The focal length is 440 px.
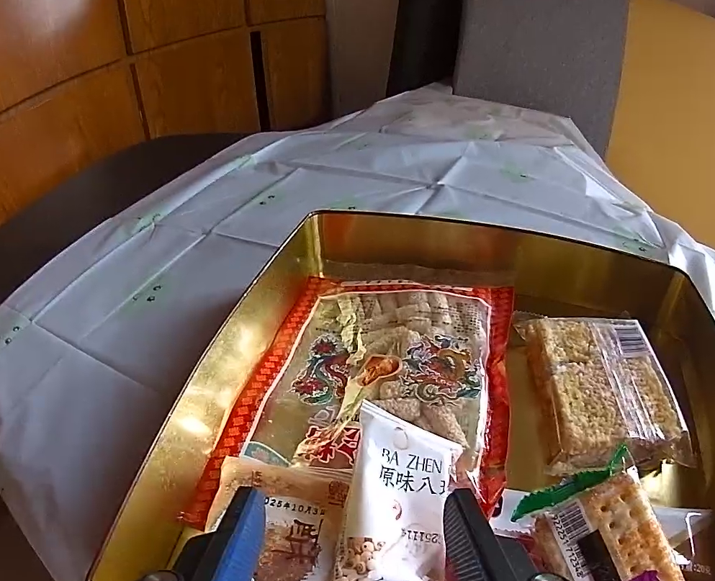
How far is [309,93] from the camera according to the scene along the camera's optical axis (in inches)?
50.68

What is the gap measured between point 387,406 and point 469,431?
42mm

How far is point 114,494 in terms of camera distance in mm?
186

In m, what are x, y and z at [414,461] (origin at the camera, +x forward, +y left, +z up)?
(0.163, -0.023, -0.066)

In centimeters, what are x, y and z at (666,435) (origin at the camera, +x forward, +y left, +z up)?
(16.7, -15.0, -6.1)

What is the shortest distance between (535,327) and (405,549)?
6.06 inches

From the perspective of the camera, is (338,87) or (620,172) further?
(338,87)

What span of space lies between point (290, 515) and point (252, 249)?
9.76 inches

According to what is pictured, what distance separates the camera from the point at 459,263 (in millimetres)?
300

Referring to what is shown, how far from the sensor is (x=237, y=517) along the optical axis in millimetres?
91

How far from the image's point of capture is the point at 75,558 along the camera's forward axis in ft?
0.524

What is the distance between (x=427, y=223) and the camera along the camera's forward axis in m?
0.293

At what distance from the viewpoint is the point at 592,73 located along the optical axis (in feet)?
2.568

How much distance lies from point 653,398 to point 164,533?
0.244 meters

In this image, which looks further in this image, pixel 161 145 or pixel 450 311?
pixel 161 145

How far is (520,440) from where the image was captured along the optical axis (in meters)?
0.201

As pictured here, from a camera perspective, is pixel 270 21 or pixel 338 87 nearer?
pixel 270 21

